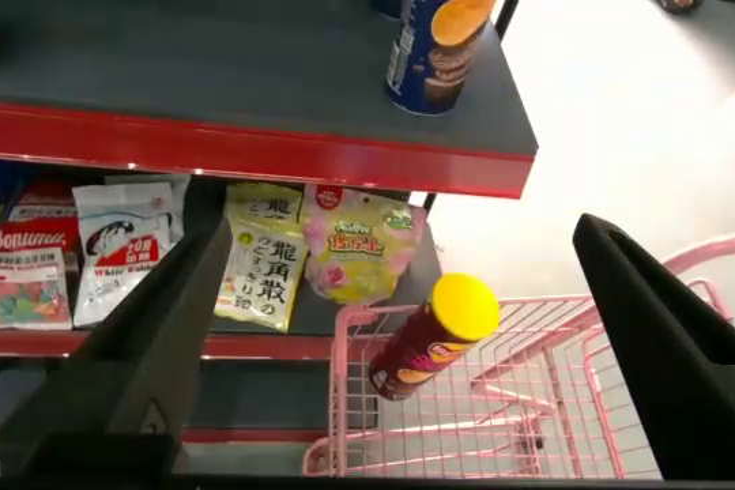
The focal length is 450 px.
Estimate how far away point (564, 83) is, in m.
2.195
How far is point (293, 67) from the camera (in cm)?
39.7
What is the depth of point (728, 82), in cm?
237.3
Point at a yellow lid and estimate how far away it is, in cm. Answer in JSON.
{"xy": [466, 306], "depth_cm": 42.0}
